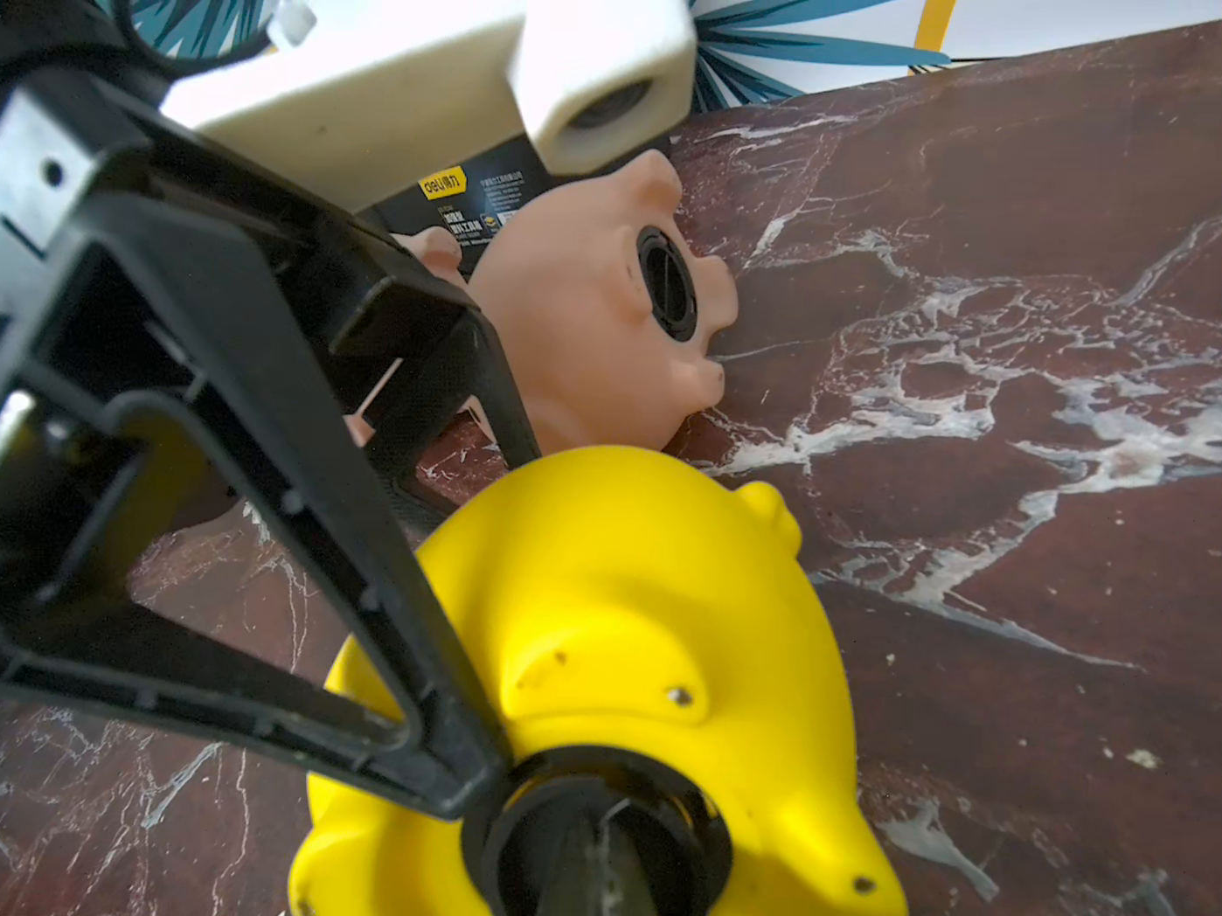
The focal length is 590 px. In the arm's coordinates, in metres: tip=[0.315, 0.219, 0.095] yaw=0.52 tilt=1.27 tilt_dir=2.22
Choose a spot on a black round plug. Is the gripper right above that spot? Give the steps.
Black round plug: at (520, 834)
Going straight down, the gripper lands at: (594, 852)
Error right in the image ≈ -0.009 m
Error up in the image ≈ 0.001 m
Image right, in the arm's axes = (cos(yaw), sin(yaw)) = (cos(0.52), sin(0.52)) = (0.868, 0.497)
Image up, in the arm's axes = (-sin(yaw), cos(yaw)) = (-0.497, 0.868)
Move = error right · image right + error up · image up = -0.009 · (0.868, 0.497) + 0.001 · (-0.497, 0.868) = (-0.008, -0.004) m
Target = tip + move = (0.315, 0.219) + (-0.008, -0.004) = (0.307, 0.215) m
Length of the move = √((-0.008)² + (-0.004)²) = 0.009 m
Lined up (within 0.02 m)? 0.009 < 0.02, so yes
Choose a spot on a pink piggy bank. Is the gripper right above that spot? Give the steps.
Pink piggy bank: at (582, 326)
Going straight down, the gripper lands at: (594, 852)
Error right in the image ≈ -0.005 m
Error up in the image ≈ 0.157 m
Image right, in the arm's axes = (cos(yaw), sin(yaw)) = (cos(0.52), sin(0.52)) = (0.868, 0.497)
Image up, in the arm's axes = (-sin(yaw), cos(yaw)) = (-0.497, 0.868)
Move = error right · image right + error up · image up = -0.005 · (0.868, 0.497) + 0.157 · (-0.497, 0.868) = (-0.082, 0.134) m
Target = tip + move = (0.315, 0.219) + (-0.082, 0.134) = (0.233, 0.353) m
Length of the move = √((-0.082)² + 0.134²) = 0.157 m
Lined up (within 0.02 m)? 0.157 ≥ 0.02, so no
